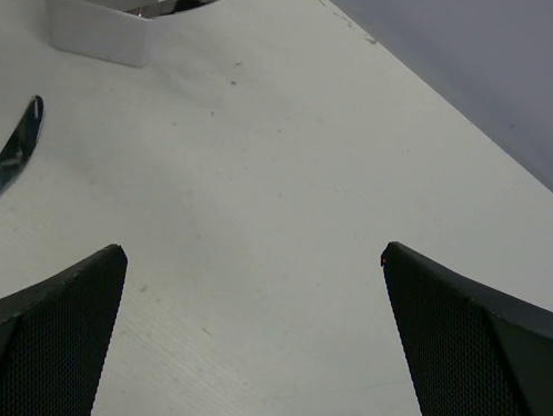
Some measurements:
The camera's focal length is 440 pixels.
Q1. The white organiser at (90, 25) sits on which side of the fingers, left or right?
A1. left

Q2. How big is the sideways gap from the hand to the knife at (17, 152), and which way, in mm? Just the number. Count right as positive.
A2. -201

Q3. Would moving the gripper 100mm in its pointing direction leave it still before the knife at (17, 152)? (yes/no)
A3. Yes

